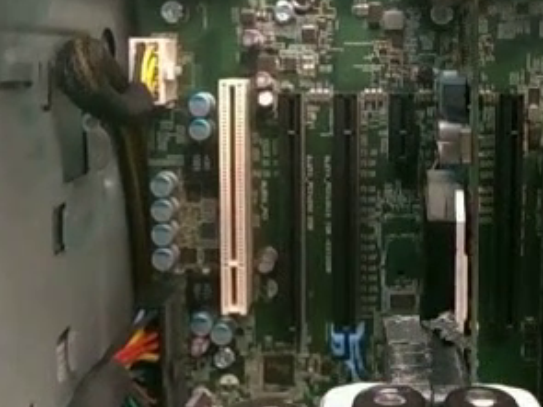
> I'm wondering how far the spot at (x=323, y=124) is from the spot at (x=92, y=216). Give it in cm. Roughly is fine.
9 centimeters.
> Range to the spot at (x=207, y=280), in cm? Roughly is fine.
29 centimeters.
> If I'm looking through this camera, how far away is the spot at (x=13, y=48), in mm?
193 millimeters.
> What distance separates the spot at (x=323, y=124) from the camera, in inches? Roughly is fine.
11 inches.
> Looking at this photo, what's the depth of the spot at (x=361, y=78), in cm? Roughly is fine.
27 centimeters.
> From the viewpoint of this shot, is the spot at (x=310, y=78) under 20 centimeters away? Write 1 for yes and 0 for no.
0
